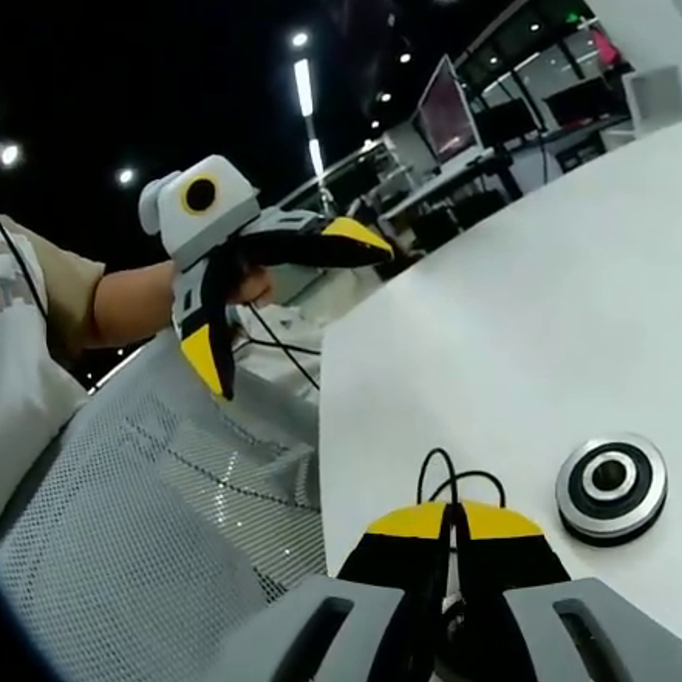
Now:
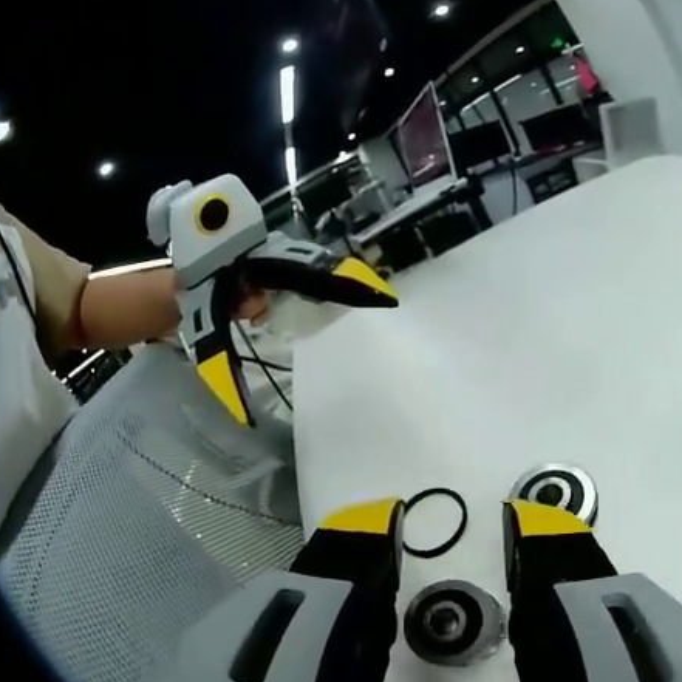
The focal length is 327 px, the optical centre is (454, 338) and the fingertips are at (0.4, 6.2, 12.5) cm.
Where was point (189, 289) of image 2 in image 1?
[184, 272]
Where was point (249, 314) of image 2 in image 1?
[252, 294]
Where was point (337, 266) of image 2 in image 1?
[327, 227]
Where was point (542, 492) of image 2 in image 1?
[600, 471]
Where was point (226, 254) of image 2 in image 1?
[218, 233]
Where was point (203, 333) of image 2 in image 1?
[190, 311]
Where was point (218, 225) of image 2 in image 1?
[206, 204]
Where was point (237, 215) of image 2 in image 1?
[225, 194]
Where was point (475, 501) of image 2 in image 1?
[514, 485]
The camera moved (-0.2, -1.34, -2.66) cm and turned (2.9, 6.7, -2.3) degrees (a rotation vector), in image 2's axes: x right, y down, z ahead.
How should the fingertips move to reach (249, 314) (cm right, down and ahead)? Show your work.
Match in image 1: (252, 294)
Lens distortion: too large to triangulate
Depth ≈ 24.3 cm
Right of the camera ≈ -17.7 cm
Down from the camera ≈ -2.1 cm
From the fingertips = (right, down, depth) - fingertips = (-17.7, -2.1, 24.3) - (0.4, 6.2, 12.5) = (-18.1, -8.3, 11.8) cm
Between the fingers? no
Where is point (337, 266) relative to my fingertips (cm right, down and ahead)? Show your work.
Match in image 1: (327, 227)
Lens distortion: too large to triangulate
Depth ≈ 20.1 cm
Right of the camera ≈ -7.6 cm
Down from the camera ≈ -4.7 cm
From the fingertips = (right, down, depth) - fingertips = (-7.6, -4.7, 20.1) - (0.4, 6.2, 12.5) = (-8.0, -10.9, 7.6) cm
Between the fingers? no
